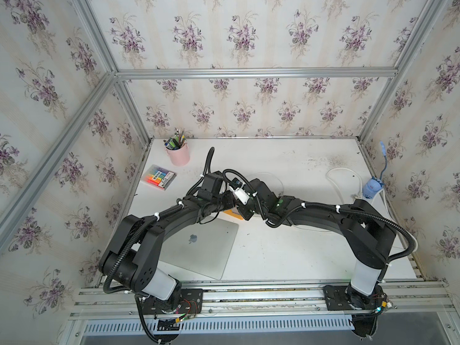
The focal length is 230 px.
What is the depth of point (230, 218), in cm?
93.5
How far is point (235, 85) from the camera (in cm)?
103.6
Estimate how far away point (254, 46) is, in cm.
91.8
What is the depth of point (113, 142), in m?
0.97
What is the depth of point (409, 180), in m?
0.94
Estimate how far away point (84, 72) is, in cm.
80.3
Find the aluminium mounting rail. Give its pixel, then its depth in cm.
(418, 295), 76.7 cm
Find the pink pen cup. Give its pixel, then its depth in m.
(181, 157), 1.062 m
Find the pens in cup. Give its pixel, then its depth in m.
(175, 143), 1.025 m
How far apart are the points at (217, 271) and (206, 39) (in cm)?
87.2
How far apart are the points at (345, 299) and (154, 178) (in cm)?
88.2
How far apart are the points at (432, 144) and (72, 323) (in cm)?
135.3
